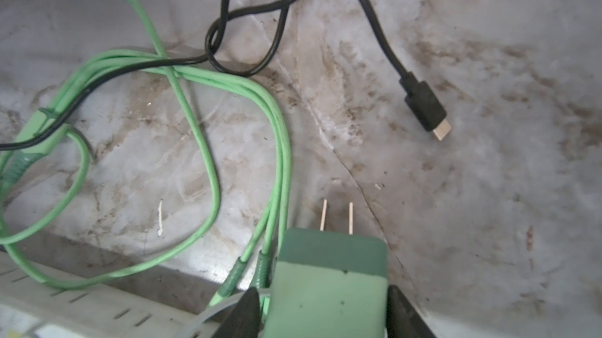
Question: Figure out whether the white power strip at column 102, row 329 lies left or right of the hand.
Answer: left

